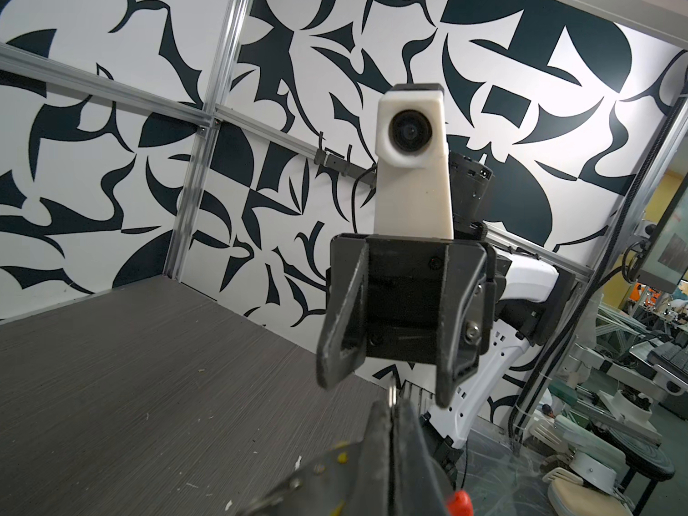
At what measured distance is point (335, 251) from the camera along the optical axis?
0.531 ft

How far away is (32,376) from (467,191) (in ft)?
2.256

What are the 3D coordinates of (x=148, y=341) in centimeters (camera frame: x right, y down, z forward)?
(-38.3, 15.4, 68.8)

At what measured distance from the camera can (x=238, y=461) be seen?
51.9 cm

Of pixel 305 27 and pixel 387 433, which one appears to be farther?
pixel 305 27

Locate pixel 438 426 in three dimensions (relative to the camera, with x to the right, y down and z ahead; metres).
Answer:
(0.151, 0.245, 0.467)

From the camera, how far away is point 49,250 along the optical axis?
681 mm

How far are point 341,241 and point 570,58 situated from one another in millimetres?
764

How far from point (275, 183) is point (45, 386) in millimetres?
546

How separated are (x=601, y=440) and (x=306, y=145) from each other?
3.198ft

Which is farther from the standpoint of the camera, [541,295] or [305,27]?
[305,27]

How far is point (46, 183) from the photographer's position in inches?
24.68

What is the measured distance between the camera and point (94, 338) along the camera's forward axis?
2.152 feet

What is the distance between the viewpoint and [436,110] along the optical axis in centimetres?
13.3

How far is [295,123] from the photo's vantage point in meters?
0.801

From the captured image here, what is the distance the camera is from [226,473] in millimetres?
497

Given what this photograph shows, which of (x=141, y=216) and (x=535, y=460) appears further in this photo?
(x=141, y=216)

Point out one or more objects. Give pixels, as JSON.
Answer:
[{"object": "red sleeve", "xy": [459, 506]}]
